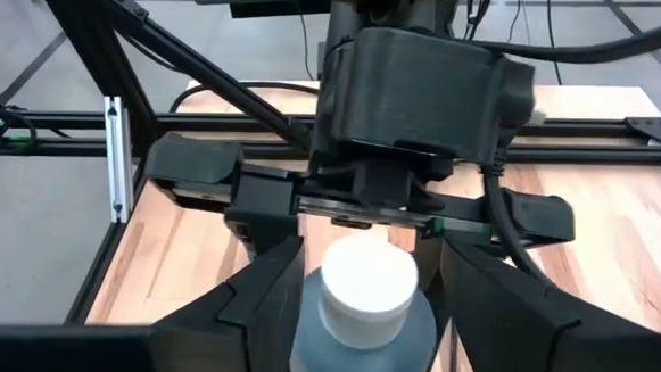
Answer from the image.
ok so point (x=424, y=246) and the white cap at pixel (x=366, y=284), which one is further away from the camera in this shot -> Point (x=424, y=246)
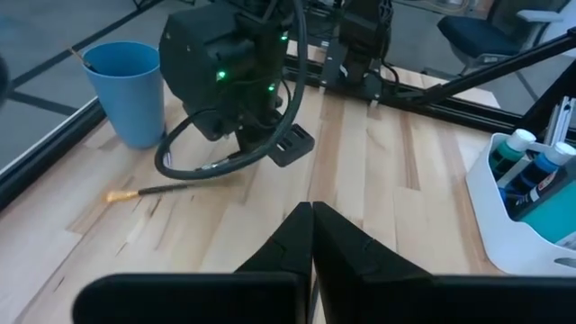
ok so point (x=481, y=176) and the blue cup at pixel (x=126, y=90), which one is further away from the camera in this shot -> Point (x=481, y=176)
